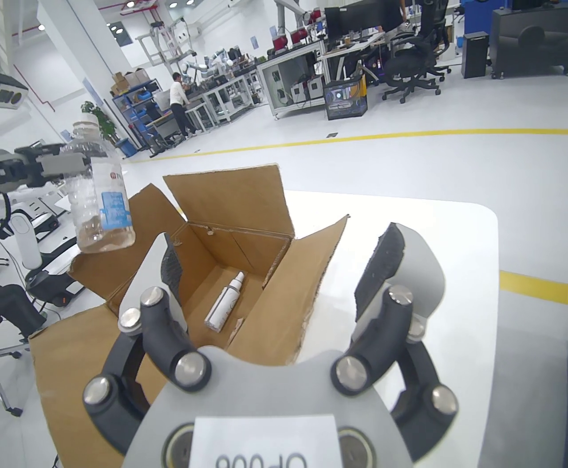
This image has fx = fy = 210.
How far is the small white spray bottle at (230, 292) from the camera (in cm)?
45.6
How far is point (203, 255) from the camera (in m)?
0.583
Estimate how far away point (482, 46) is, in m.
2.293
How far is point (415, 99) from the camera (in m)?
2.533
